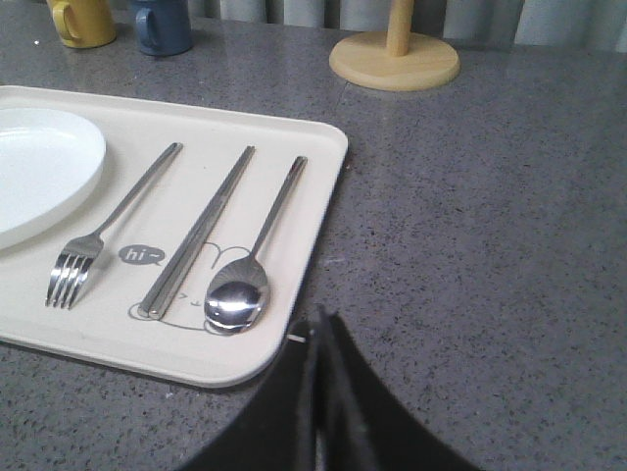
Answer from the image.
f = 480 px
Prompt: Compute the depth of the point at (138, 104) in camera coordinates. Measure in cm. Reply in plain English.
Response: The range from the camera to the point at (138, 104) is 46.6 centimetres.

Prompt: Compute the depth of the point at (72, 84) in camera coordinates. Measure in cm. Reply in plain English.
Response: The range from the camera to the point at (72, 84) is 52.2 centimetres.

Prompt: Compute the depth of the point at (355, 80) in camera coordinates. Measure in cm. Reply in plain English.
Response: The range from the camera to the point at (355, 80) is 52.6 centimetres.

Prompt: Compute the depth of the point at (442, 166) in camera coordinates. Measure in cm. Reply in plain English.
Response: The range from the camera to the point at (442, 166) is 40.8 centimetres.

